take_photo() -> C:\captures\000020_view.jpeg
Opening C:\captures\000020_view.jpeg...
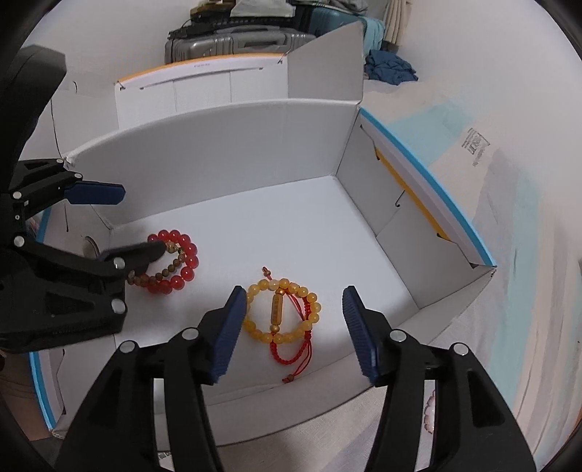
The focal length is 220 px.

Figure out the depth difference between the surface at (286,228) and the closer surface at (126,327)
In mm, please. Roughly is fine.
95
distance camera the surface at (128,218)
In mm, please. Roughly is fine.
218
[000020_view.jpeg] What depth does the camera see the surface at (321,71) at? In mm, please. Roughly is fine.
272
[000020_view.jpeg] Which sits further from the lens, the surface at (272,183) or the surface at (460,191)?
surface at (460,191)
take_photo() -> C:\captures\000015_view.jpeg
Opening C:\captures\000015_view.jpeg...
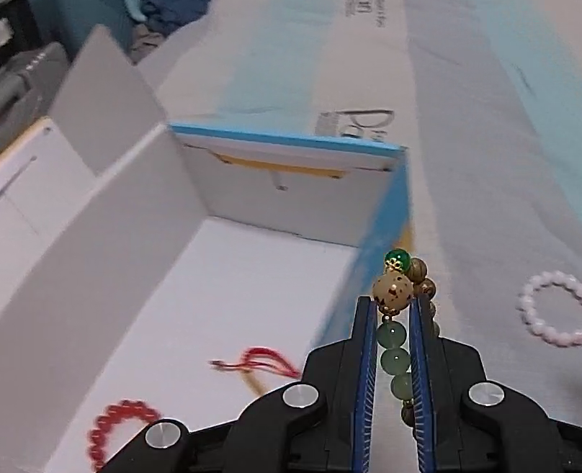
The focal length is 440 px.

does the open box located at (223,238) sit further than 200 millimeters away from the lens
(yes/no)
Yes.
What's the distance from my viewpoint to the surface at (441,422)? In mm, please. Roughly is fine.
71
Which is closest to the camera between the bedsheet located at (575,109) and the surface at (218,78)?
bedsheet located at (575,109)
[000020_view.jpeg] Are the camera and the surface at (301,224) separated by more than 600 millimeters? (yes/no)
No.
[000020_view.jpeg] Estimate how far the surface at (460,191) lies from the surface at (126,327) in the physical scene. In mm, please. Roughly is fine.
628
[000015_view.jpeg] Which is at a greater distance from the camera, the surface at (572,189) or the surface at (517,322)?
surface at (572,189)
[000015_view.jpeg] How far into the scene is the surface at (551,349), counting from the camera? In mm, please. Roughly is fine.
284
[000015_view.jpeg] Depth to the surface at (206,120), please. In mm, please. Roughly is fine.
635
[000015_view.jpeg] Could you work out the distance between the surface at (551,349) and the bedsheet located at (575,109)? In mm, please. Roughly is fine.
377
